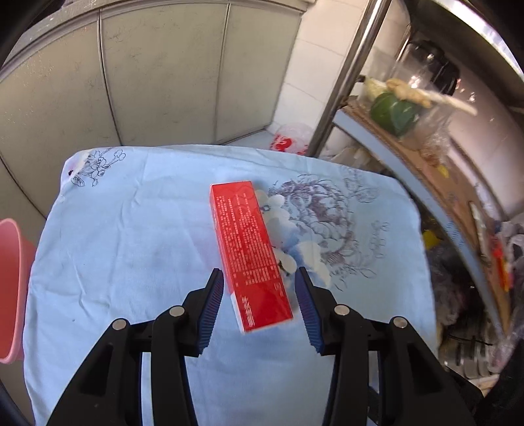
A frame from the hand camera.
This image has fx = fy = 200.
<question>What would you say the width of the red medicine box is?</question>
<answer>0.043 meters</answer>
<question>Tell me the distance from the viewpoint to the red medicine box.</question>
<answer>0.147 meters</answer>
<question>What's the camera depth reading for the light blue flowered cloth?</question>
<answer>0.168 meters</answer>
